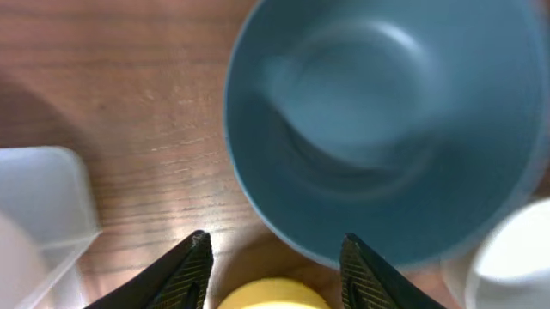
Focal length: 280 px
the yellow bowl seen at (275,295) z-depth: 18.3cm.
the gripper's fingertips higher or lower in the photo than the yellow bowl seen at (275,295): Higher.
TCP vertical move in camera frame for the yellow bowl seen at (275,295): Down.
